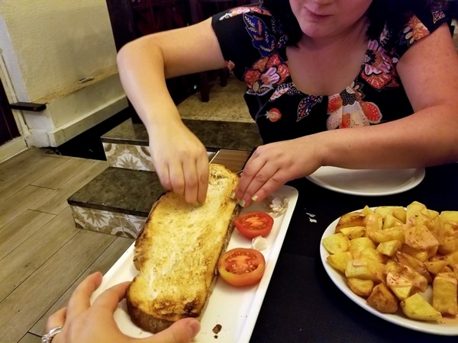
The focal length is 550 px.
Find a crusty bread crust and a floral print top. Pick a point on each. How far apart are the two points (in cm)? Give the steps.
Crusty bread crust: at (181, 254), depth ≈ 80.3 cm
Floral print top: at (304, 109), depth ≈ 108.4 cm
Offset in the image plane ≈ 32.9 cm
Depth offset = 108.4 - 80.3 = 28.1 cm
Total distance = sqrt(offset in the image plane^2 + depth offset^2) = sqrt(32.9^2 + 28.1^2) = 43.3 cm
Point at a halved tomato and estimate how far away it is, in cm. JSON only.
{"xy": [242, 267], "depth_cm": 75.2}
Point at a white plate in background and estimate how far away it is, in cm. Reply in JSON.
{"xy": [366, 181], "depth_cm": 90.7}
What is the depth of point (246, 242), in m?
0.818
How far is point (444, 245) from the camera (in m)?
0.710
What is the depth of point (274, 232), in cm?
81.8
